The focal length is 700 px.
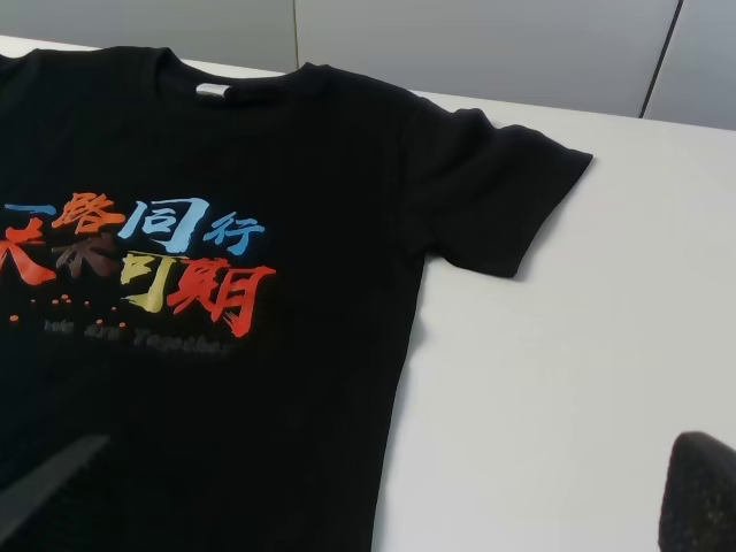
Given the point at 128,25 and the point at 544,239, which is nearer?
the point at 544,239

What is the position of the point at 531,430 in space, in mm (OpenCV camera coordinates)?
(98, 92, 426)

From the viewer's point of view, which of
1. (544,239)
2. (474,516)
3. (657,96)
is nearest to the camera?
(474,516)

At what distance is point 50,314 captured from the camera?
470 millimetres

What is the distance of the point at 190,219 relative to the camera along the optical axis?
1.742 feet

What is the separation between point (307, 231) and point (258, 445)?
0.182 m

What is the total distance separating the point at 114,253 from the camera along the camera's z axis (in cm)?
50.4

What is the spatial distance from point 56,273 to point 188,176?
0.421 feet

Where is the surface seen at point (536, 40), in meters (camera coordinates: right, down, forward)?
(0.171, -0.245, 0.726)

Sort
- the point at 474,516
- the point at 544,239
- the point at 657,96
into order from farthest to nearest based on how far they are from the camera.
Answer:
1. the point at 657,96
2. the point at 544,239
3. the point at 474,516

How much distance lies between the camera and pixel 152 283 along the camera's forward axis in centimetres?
48.7

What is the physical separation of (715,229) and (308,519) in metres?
0.388

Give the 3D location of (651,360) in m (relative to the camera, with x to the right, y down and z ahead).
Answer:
(0.185, 0.054, 0.466)

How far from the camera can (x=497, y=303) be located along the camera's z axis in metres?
0.495

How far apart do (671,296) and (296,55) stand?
502 millimetres

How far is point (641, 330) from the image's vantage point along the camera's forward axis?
482 mm

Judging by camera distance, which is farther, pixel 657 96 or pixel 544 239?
pixel 657 96

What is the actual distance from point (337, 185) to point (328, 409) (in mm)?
208

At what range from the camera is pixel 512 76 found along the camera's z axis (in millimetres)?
761

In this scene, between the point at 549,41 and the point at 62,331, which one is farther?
the point at 549,41

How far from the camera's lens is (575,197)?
0.570 metres

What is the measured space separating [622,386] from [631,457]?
0.050m

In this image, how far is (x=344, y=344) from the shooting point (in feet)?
1.514
